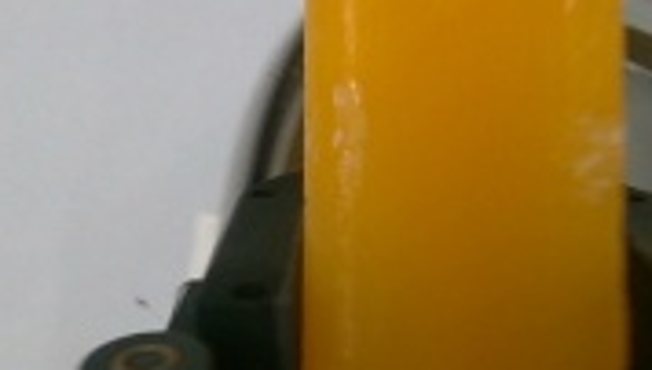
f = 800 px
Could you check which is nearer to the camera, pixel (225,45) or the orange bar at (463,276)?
The orange bar at (463,276) sits closer.
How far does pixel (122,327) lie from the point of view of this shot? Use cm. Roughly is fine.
Looks like 18 cm.
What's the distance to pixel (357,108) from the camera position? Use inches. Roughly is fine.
Depth: 3 in.
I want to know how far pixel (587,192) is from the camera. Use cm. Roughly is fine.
Around 7 cm.
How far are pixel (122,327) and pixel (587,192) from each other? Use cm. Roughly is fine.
That's roughly 13 cm.
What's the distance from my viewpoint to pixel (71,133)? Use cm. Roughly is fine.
Looks like 19 cm.
